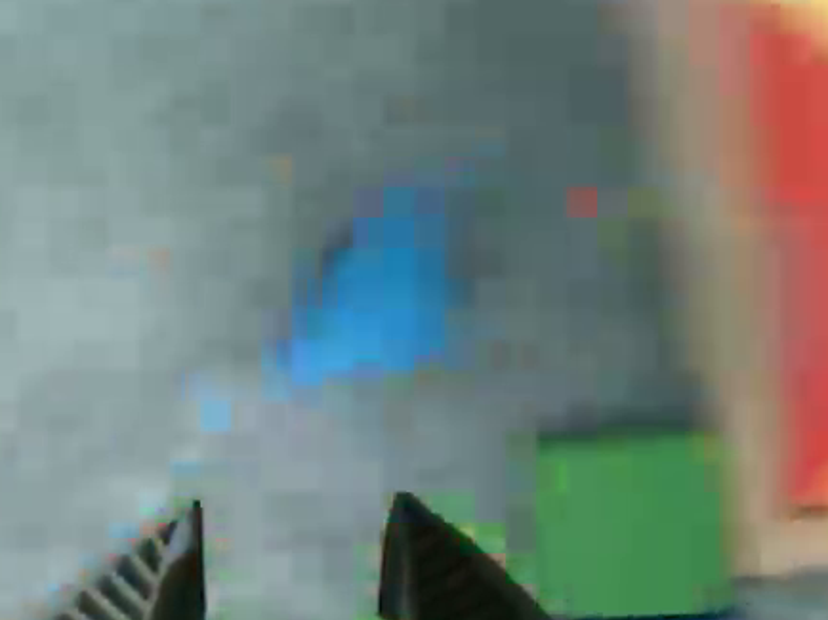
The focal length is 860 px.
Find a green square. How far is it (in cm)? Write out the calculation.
Position in the image: (628, 517)
Edges: (535, 529), (724, 521)
Size in the image = √((724 - 535)² + (529 - 521)²) = 189 px
Actual size ≈ 3.6 cm
Depth = focal length × actual size / size in the image = 860 × 3.6 / 189 = 16.4 cm
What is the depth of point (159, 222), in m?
0.16
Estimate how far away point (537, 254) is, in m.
0.16
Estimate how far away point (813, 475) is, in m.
0.16
